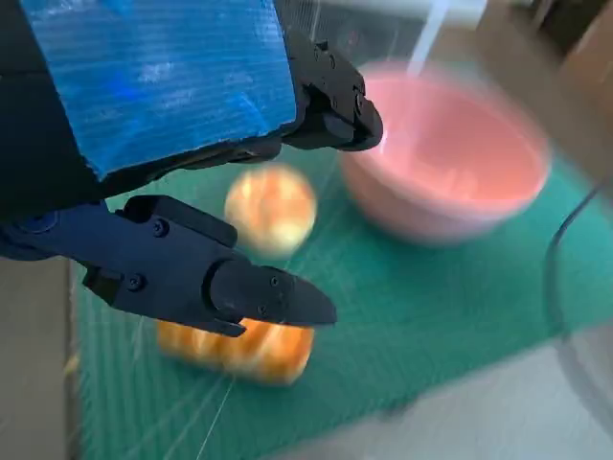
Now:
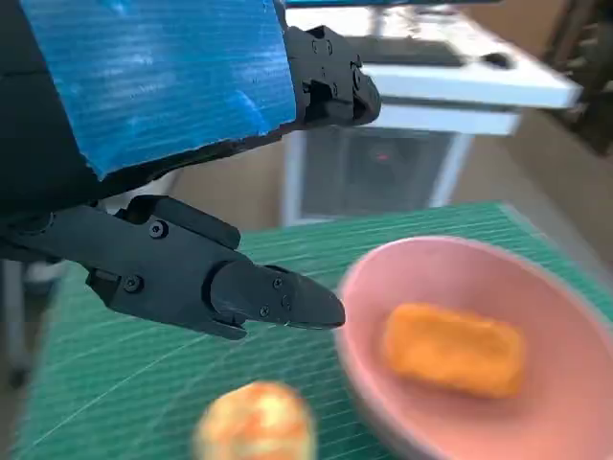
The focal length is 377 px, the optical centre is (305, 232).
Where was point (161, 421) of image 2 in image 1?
[194, 191]
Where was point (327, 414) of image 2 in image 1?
[326, 193]
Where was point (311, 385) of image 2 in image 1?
[313, 174]
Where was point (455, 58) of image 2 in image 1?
out of view
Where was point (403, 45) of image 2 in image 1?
out of view
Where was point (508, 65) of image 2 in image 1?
out of view
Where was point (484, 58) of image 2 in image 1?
out of view
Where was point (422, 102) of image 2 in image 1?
out of view
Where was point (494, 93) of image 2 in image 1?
out of view
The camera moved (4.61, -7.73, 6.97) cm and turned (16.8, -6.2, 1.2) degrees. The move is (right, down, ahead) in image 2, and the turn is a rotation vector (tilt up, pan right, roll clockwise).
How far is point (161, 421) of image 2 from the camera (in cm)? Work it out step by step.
Same point in image 1: (194, 191)
Lens distortion: small
With the camera's turn undone = (194, 191) rotated by (-16.8, 6.2, -1.2) degrees = (237, 304)
Disparity in y = 304 - 421 = -117 px
Pixels from centre = 304 - 232 = 72 px
Depth = (focal length × move down - pixels from centre × move ahead) / disparity = (377 × (-7.73) - 72 × 6.97) / (-117) = (-2914.21 - 501.84) / (-117) = -3416.05 / (-117) = 29.2 cm
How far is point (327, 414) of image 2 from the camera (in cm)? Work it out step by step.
Same point in image 1: (326, 193)
Lens distortion: small
With the camera's turn undone = (326, 193) rotated by (-16.8, 6.2, -1.2) degrees = (369, 304)
Disparity in y = 304 - 414 = -110 px
Pixels from centre = 304 - 232 = 72 px
Depth = (focal length × move down - pixels from centre × move ahead) / disparity = (377 × (-7.73) - 72 × 6.97) / (-110) = (-2914.21 - 501.84) / (-110) = -3416.05 / (-110) = 31.1 cm
